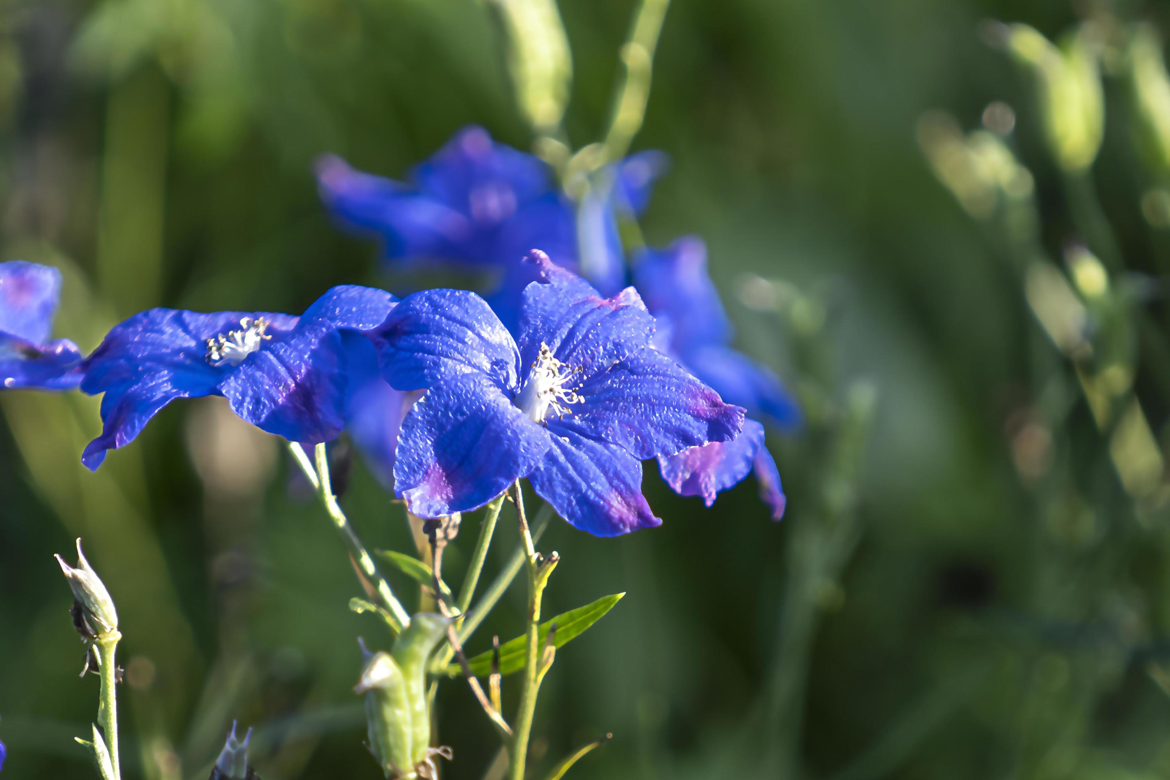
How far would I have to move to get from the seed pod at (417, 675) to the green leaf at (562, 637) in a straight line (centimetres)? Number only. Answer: 2.2
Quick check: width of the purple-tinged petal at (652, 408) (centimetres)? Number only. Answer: 1.2
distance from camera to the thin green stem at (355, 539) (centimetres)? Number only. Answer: 15.6
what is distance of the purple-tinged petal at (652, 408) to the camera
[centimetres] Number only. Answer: 16.3
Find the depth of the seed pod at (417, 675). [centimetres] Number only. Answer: 14.2
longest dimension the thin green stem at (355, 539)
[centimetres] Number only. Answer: 2.3
